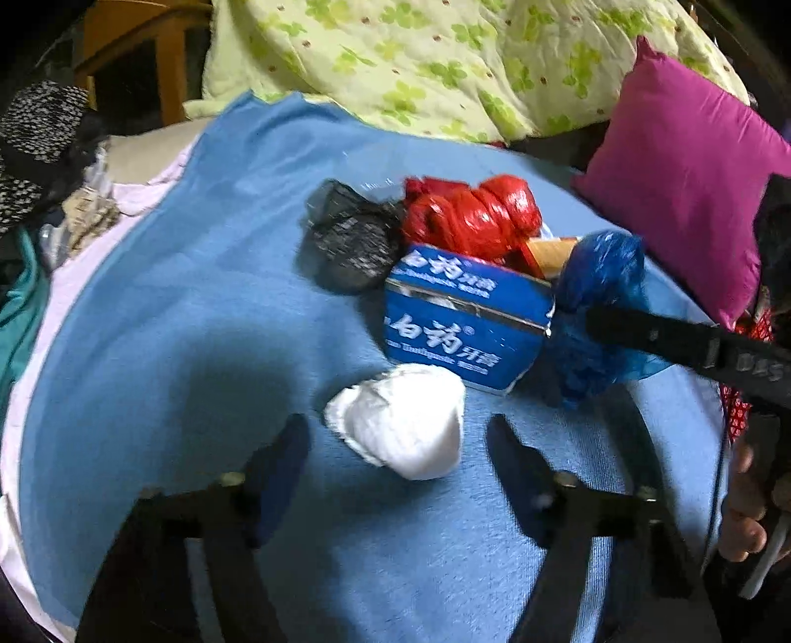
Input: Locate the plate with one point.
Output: Plate not visible
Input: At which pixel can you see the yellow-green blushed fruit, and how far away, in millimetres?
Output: Not in this picture
Input: Locate the blue blanket and estimate the distance from the camera (millimetres).
Output: (198, 307), 197 millimetres
Input: Point to a blue bag, then give the depth in millimetres.
Output: (601, 277), 114 millimetres
Input: At which pixel can you see the knotted red bag, and how far away, in millimetres?
Output: (475, 213), 170 millimetres
